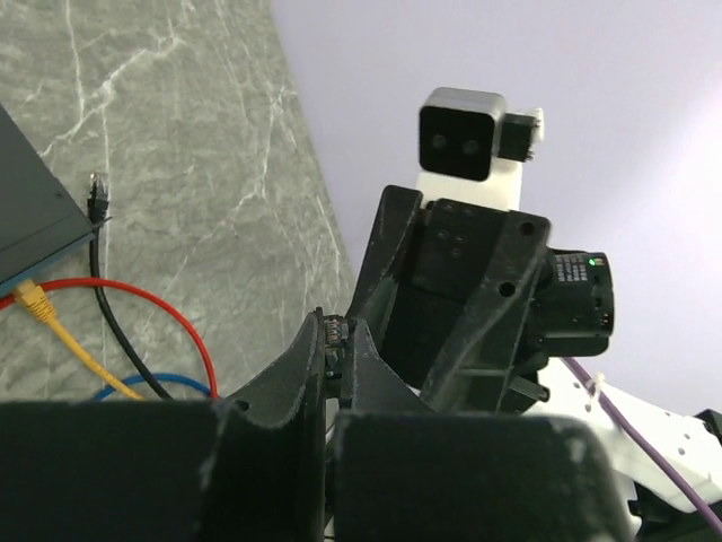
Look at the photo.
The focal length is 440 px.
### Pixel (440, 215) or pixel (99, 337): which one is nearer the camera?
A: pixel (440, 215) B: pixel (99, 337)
A: pixel (440, 215)

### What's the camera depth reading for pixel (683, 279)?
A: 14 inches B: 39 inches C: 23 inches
C: 23 inches

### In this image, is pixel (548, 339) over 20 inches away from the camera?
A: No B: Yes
A: No

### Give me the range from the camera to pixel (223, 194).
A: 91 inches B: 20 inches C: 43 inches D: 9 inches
B: 20 inches

